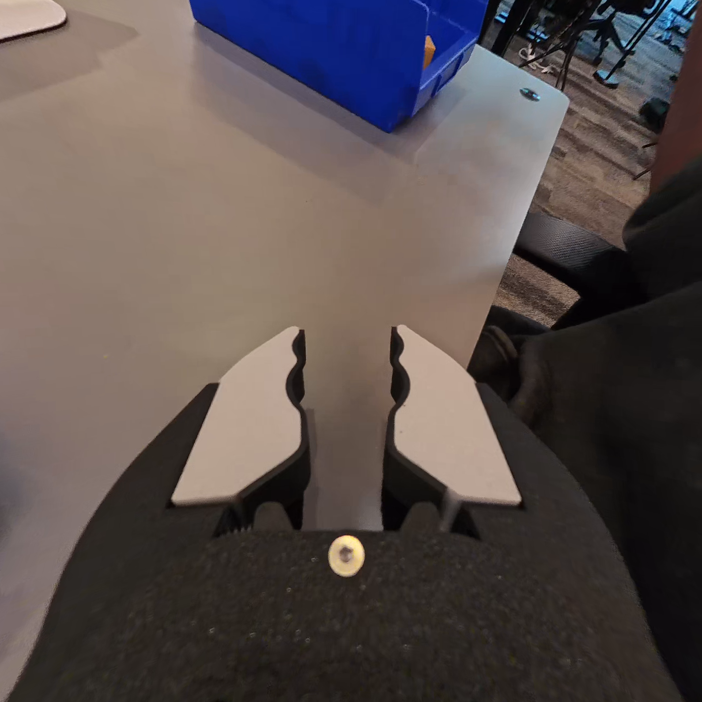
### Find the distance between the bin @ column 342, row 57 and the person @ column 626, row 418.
41.0 centimetres.

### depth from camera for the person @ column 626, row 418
21.5 centimetres.

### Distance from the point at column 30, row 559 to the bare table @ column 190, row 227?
20.8 centimetres.

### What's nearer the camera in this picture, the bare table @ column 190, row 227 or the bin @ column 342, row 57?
The bare table.

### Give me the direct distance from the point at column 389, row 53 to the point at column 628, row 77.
448.0 centimetres.

